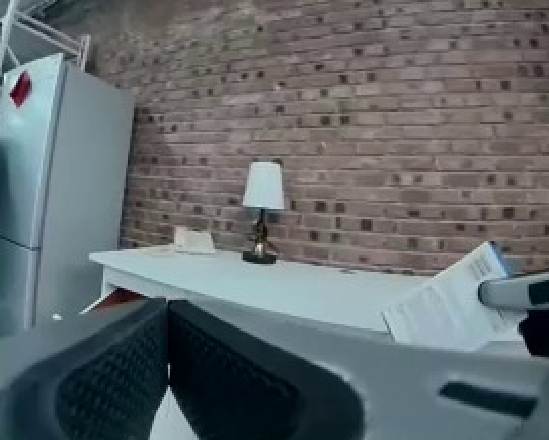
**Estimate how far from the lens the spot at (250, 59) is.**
52.4 in

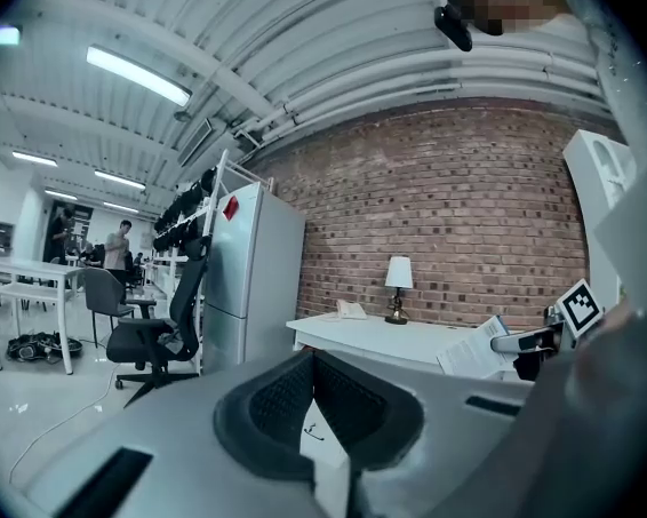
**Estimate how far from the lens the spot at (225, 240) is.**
41.6 in

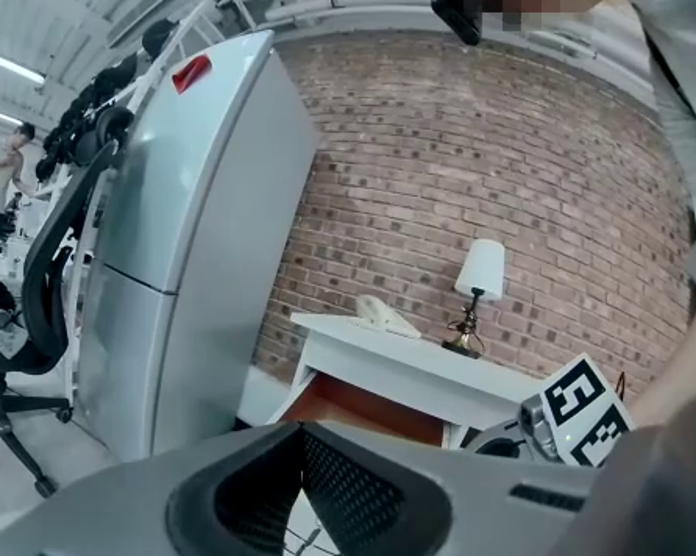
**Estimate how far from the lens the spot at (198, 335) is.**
23.2 in

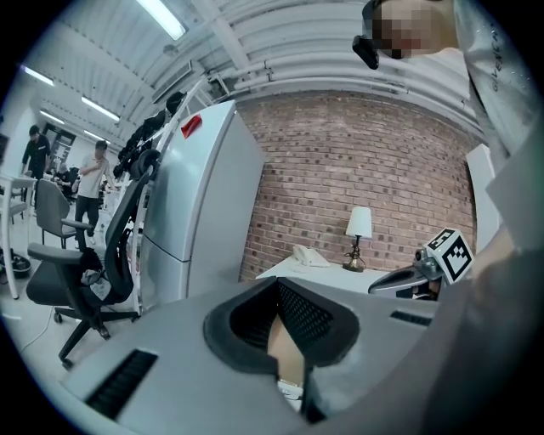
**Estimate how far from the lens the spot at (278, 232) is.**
38.1 in

